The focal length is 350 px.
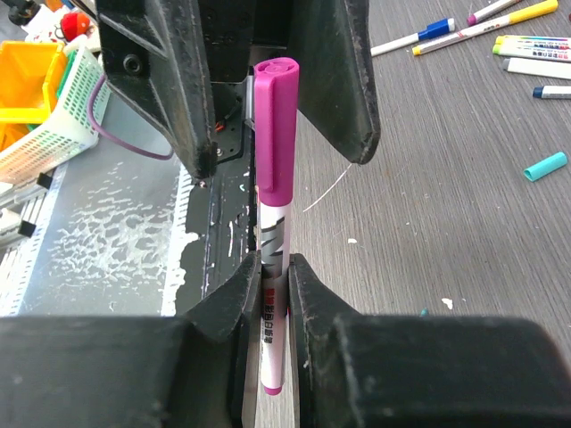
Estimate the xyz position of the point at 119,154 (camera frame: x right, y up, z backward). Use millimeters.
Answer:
(-307, 120, -662)

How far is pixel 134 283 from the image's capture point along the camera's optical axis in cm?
48.8

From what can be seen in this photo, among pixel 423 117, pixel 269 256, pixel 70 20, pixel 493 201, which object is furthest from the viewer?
pixel 70 20

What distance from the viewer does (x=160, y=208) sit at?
533 mm

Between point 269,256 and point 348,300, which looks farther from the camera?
point 348,300

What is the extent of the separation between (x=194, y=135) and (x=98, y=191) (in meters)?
0.633

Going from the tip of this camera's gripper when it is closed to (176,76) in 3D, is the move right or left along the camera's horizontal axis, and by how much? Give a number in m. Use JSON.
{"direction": "left", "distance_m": 0.026}

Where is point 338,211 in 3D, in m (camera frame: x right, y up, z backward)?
(0.063, 0.007, -0.386)

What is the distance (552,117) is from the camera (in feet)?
1.051

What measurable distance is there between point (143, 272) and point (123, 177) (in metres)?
0.215

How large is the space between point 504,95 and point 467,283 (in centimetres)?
20.0

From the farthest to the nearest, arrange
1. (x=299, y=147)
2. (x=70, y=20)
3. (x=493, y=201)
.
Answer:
(x=70, y=20)
(x=299, y=147)
(x=493, y=201)

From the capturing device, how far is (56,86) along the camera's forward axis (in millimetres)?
680

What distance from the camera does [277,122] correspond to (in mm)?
96

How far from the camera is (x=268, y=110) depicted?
3.70 inches

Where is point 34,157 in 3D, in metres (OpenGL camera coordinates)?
(-0.505, 0.124, -0.711)

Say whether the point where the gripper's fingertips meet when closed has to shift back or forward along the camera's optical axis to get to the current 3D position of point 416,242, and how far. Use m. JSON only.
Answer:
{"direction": "forward", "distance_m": 0.182}

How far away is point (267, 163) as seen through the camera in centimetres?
10.3

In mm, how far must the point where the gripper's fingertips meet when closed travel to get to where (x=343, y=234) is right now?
232

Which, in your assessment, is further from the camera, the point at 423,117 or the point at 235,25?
the point at 423,117

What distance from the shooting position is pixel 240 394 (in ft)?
0.223

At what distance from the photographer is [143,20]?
124 mm

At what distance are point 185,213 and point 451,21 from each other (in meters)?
0.418

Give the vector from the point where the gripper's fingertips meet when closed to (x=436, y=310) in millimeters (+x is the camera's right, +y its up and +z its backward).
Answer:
(135, -61, -148)

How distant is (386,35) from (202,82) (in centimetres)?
46.1

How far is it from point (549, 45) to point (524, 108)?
7.1cm

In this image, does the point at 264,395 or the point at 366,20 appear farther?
the point at 264,395
